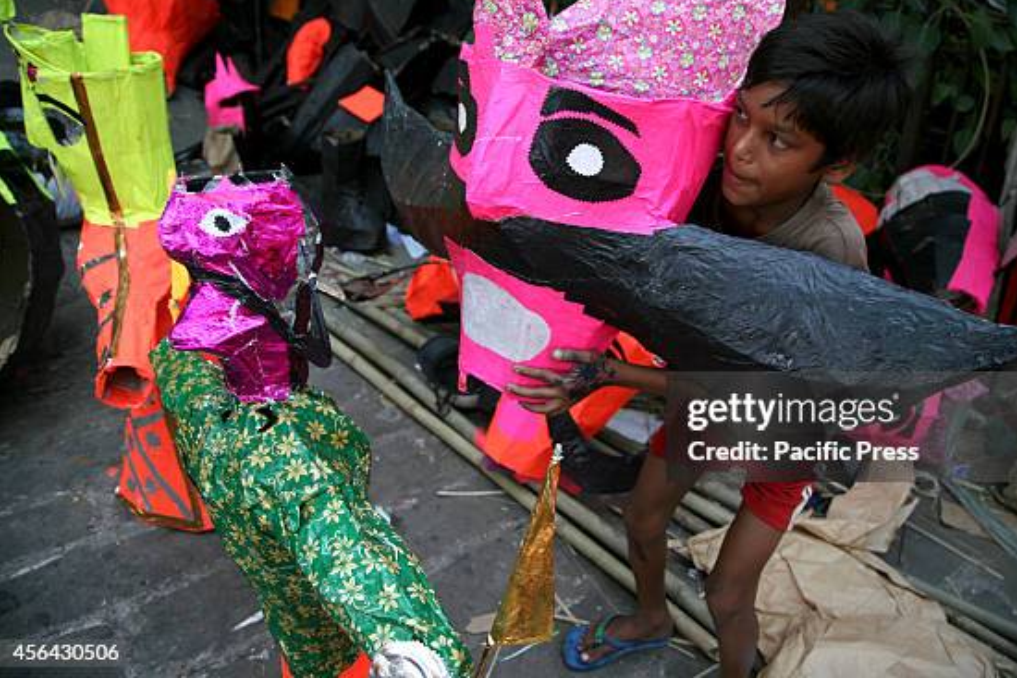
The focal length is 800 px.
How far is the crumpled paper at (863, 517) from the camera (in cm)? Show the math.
Opposite edges: (796, 518), (895, 537)
Physical span ≈ 31.6 cm
Apparent span = √((895 - 796)² + (537 - 518)²) = 101 px
Depth = focal length · physical span / apparent span = 800 · 31.6 / 101 = 250.3 cm
